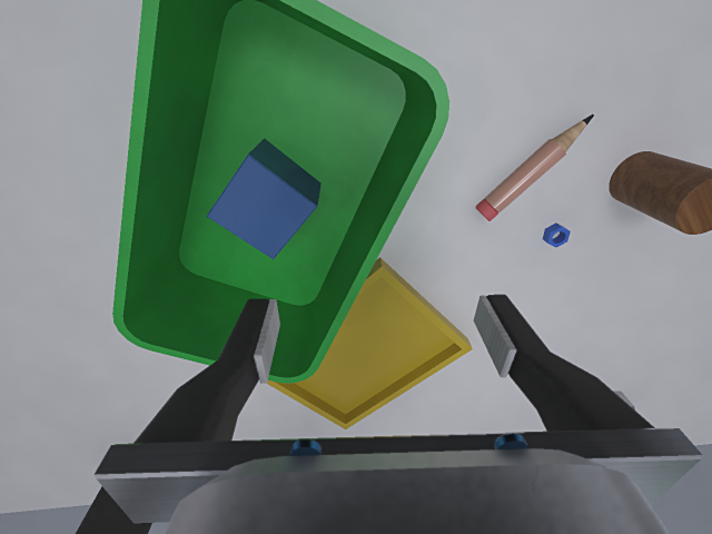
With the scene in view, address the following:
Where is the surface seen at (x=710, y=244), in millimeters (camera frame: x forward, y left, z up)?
(287, -301, 19)

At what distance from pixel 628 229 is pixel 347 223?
0.230 m

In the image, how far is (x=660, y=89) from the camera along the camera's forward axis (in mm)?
223

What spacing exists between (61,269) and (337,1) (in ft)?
0.944

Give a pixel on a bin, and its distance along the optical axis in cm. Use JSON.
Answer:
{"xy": [207, 129], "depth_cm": 22.2}

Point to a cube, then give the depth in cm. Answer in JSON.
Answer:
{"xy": [266, 199], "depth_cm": 19.9}

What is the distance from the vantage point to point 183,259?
0.271m

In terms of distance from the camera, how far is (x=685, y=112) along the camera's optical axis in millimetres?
232

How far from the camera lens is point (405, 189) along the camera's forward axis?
16.5 cm

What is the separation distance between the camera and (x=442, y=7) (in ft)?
0.644

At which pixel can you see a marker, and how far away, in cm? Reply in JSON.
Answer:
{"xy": [530, 171], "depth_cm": 23.3}

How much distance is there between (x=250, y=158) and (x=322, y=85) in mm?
70

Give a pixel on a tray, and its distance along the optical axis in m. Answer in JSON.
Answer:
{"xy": [378, 350], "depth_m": 0.332}

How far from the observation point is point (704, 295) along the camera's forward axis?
31.6 centimetres

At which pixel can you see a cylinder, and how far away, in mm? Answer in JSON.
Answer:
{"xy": [665, 190], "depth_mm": 210}

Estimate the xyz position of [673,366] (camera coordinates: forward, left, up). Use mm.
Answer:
(366, -344, -108)

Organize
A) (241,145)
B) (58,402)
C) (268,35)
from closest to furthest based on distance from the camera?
(268,35) → (241,145) → (58,402)

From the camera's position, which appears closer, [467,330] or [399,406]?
[467,330]

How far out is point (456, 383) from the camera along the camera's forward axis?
1.199ft

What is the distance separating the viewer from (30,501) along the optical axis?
453 mm

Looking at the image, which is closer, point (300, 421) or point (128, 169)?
point (128, 169)

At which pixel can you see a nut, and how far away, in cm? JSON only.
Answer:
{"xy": [557, 239], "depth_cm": 27.4}

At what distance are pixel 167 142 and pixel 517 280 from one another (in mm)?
281
